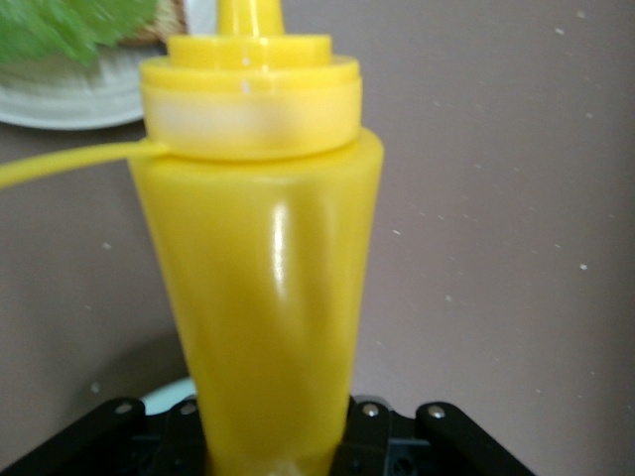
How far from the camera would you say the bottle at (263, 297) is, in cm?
Approximately 9.5 centimetres.
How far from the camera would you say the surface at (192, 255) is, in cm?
Approximately 9.4 centimetres.
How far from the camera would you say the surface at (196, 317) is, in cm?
Approximately 9.6 centimetres.
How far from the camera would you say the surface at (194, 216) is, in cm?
Approximately 9.1 centimetres.
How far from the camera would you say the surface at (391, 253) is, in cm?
Approximately 26.6 centimetres.
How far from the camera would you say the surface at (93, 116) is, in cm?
Approximately 18.3 centimetres.
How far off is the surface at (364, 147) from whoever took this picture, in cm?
Approximately 16.6 centimetres.
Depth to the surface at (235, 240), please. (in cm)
Approximately 9.2 centimetres.
